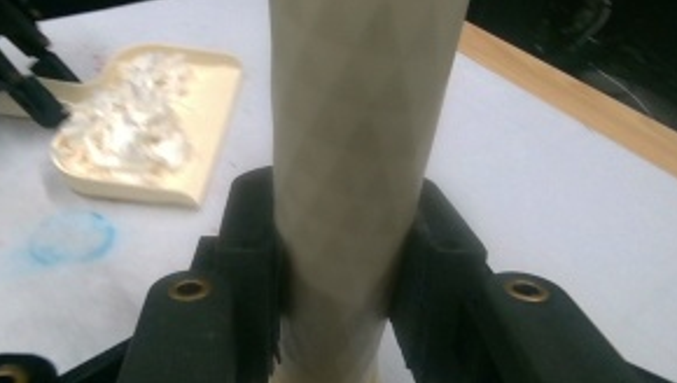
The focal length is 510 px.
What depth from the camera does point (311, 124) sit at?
68mm

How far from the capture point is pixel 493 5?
1.590 m

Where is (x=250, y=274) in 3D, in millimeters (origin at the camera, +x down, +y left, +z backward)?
(13, 13, -76)

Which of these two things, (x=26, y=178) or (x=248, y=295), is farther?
(x=26, y=178)

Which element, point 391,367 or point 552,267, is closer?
point 391,367

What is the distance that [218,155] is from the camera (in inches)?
14.02

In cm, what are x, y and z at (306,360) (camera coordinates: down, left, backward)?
(3.3, 0.6, -9.8)

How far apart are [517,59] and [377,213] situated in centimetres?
52.8

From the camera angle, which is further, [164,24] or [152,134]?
[164,24]

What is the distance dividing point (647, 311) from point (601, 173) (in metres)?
0.122

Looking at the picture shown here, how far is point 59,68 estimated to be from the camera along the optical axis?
0.363 metres

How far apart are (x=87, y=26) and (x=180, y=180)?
0.868 ft

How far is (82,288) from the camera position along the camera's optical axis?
0.872 feet

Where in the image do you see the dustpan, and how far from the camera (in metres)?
[145,131], 0.342 metres

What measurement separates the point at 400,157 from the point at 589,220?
0.325 meters

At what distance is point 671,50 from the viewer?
173.4cm

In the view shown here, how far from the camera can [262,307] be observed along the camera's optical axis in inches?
3.04

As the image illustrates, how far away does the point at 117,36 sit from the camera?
1.552 ft
